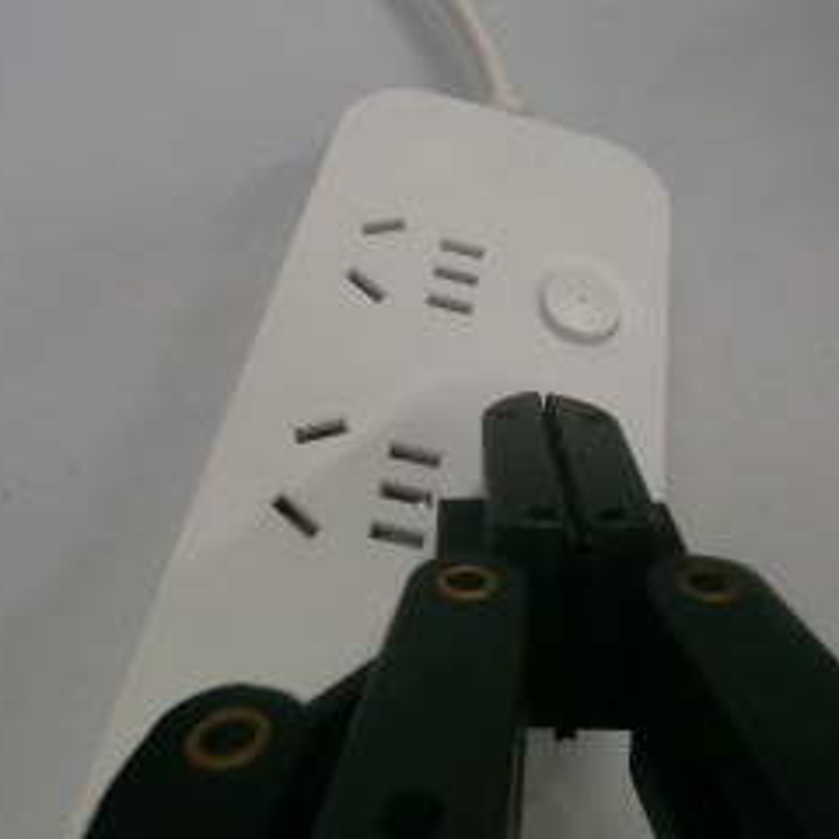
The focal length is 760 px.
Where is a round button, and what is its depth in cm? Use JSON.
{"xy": [582, 302], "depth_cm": 13.0}
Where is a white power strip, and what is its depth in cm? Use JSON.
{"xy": [459, 351], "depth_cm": 12.3}
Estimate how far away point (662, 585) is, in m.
0.070
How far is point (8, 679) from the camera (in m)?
0.115
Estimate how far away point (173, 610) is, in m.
0.095
